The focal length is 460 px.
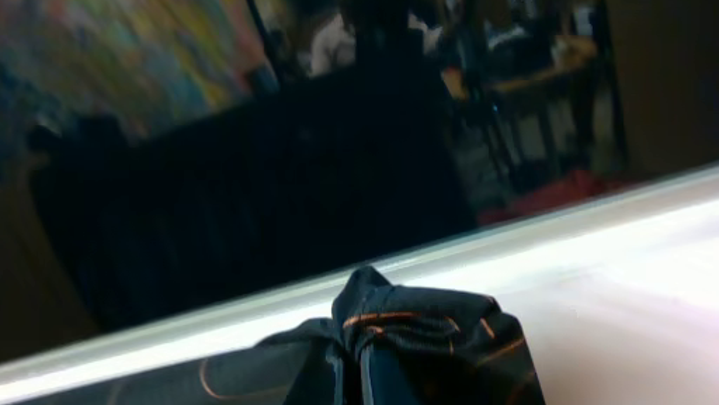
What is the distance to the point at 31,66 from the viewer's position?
423mm

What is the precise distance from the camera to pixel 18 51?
41.8 cm

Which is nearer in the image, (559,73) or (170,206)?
(559,73)

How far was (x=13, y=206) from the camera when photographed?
47.7cm

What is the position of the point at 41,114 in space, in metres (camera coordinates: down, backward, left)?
(-0.087, -0.441, 0.316)

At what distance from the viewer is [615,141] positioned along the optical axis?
439mm

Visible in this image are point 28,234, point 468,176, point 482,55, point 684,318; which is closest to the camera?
point 684,318

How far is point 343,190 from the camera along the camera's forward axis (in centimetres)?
46.5

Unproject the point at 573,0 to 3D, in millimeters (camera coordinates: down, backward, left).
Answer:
(-175, -394, -186)

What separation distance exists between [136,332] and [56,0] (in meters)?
0.340

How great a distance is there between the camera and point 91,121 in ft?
1.455

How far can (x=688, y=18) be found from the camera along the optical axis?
39.7 cm

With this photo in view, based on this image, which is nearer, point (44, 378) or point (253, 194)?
point (253, 194)

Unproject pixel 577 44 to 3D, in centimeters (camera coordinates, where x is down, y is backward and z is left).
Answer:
(-14.1, -40.7, -19.5)

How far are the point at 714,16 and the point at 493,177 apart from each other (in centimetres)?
22.9

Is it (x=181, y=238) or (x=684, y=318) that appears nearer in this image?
(x=684, y=318)

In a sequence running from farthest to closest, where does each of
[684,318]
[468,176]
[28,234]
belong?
[28,234], [468,176], [684,318]

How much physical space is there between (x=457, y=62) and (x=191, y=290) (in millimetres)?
372

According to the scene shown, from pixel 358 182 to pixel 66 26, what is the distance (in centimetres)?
31.0

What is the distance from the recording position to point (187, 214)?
0.480 m

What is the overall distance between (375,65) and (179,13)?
185mm

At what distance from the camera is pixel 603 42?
0.406 metres

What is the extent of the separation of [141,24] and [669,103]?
0.493 meters
